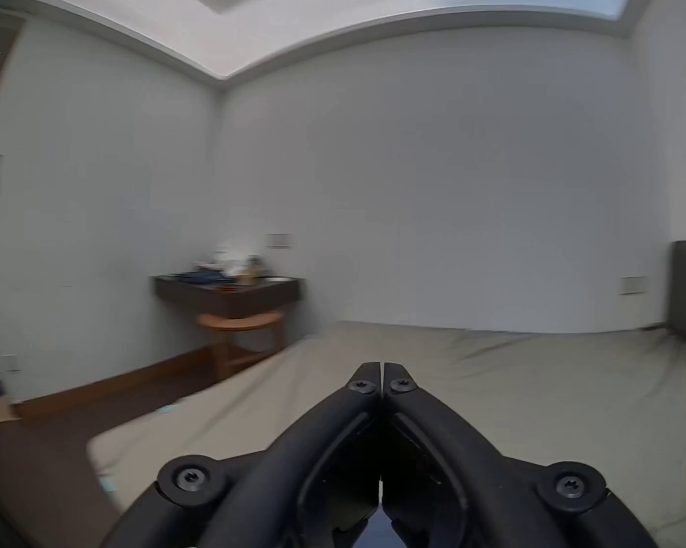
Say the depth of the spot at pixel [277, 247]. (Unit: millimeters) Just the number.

1887

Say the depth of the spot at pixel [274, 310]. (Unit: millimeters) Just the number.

1583

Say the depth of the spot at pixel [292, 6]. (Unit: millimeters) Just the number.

1347

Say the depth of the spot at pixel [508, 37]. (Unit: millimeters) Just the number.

1022

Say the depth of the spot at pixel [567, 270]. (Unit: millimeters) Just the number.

1103

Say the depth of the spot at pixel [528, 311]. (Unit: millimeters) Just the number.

1224

